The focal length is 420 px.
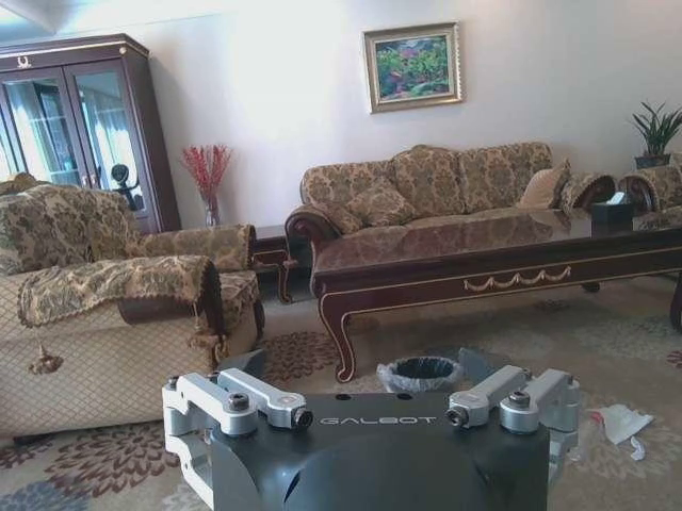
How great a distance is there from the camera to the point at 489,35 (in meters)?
3.50

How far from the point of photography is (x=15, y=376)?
5.006 feet

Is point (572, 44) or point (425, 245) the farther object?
point (572, 44)

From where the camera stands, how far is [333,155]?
3665 mm

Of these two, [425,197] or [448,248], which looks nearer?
[448,248]

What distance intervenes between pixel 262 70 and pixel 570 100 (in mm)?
2650

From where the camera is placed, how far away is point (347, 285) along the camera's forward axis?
173.8 cm

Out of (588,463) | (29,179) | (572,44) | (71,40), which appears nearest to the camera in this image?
(588,463)

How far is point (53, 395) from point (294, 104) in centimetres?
280.7

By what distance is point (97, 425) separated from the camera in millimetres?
1599

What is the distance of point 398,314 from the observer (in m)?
2.52

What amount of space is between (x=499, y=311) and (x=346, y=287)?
1.13 metres

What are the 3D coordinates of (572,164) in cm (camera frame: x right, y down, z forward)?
(200.0, -84.6, 363.8)

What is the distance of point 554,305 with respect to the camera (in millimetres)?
2404

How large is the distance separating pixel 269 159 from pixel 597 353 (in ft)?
9.36

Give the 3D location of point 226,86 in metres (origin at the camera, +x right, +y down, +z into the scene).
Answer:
(-0.983, -1.473, 3.521)

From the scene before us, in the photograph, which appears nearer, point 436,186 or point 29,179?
point 29,179

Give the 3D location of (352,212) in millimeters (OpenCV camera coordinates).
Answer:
(69, -375, 3216)

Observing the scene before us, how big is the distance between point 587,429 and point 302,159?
299.4 cm

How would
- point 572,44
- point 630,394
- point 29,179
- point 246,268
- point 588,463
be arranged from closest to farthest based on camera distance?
1. point 588,463
2. point 630,394
3. point 29,179
4. point 246,268
5. point 572,44

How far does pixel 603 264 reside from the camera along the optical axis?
175.7 cm

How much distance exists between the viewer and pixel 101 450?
1.53 metres

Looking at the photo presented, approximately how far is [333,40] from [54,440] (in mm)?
3308
